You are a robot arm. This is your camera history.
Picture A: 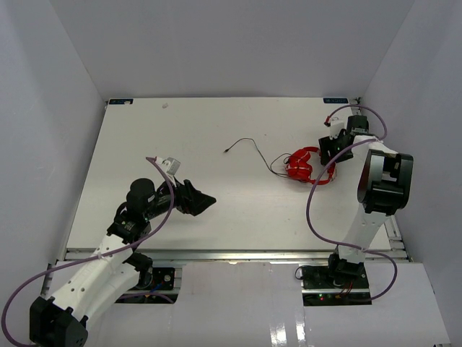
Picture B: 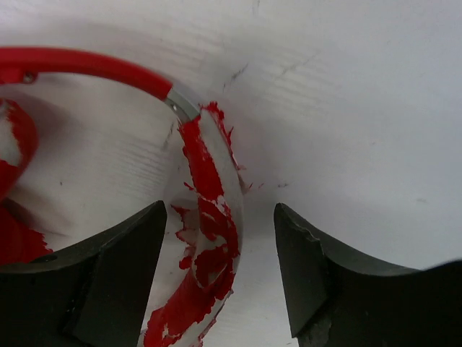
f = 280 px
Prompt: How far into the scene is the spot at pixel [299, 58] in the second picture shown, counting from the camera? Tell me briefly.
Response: About 5 inches.

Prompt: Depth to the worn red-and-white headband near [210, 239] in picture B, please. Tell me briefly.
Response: Depth: 5 inches.

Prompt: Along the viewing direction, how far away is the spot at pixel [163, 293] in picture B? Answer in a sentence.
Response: It's roughly 7 inches from the lens.

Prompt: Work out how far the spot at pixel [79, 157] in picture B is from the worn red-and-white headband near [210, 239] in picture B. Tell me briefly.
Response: Roughly 3 inches in a straight line.

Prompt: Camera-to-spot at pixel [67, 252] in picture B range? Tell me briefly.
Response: 3 inches, roughly.

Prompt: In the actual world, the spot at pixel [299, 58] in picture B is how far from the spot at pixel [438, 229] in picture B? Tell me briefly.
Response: Estimated: 5 inches.

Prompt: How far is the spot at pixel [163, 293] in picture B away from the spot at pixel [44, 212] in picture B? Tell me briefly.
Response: Looks like 3 inches.

